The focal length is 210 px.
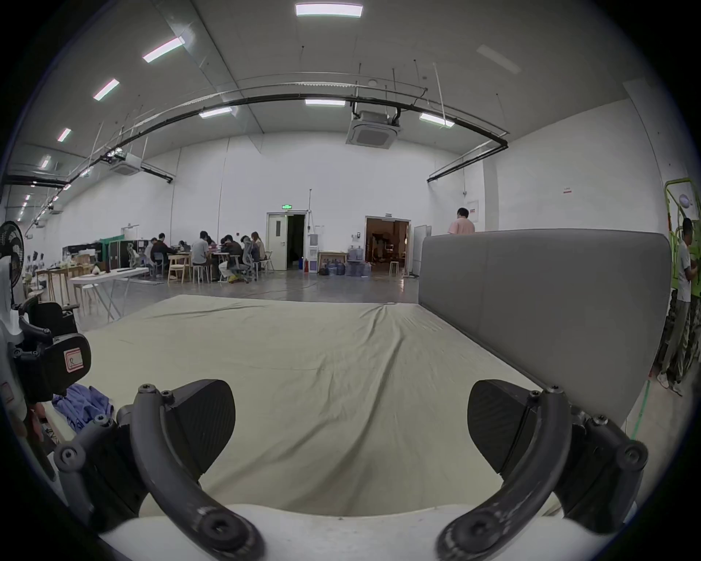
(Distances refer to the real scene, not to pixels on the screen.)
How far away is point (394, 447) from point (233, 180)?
8.426 m

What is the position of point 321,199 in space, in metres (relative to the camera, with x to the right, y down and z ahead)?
(-0.994, -2.826, 6.843)

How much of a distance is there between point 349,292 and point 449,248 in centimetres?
347.5

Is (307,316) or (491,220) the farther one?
(491,220)

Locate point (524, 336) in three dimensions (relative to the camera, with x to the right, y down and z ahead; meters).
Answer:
(0.595, 0.191, 0.530)

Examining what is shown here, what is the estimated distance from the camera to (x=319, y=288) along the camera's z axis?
4674 mm

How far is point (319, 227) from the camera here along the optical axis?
6.990 meters

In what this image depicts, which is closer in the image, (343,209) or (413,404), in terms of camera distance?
(413,404)

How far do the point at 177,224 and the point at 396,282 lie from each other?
28.083 ft

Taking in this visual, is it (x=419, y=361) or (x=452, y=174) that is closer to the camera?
(x=419, y=361)

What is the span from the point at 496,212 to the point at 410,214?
3.369m

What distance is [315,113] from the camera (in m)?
5.229

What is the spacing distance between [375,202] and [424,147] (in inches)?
129.79

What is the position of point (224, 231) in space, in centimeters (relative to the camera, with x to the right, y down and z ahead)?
(-460.6, -180.1, 656.1)

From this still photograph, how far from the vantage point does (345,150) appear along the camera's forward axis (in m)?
6.618

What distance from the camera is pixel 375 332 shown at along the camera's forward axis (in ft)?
3.128

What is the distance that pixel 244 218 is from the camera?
6.601 metres

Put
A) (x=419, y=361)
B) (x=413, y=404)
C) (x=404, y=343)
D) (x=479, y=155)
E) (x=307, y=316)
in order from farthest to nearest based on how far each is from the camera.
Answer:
1. (x=479, y=155)
2. (x=307, y=316)
3. (x=404, y=343)
4. (x=419, y=361)
5. (x=413, y=404)

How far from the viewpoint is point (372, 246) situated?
799.4cm

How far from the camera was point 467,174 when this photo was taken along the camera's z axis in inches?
271.84

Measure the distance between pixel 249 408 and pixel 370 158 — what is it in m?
8.033

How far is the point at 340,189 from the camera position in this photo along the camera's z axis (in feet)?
22.505

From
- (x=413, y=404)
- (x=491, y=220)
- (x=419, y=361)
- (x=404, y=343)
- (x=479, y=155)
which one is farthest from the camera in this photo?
(x=491, y=220)
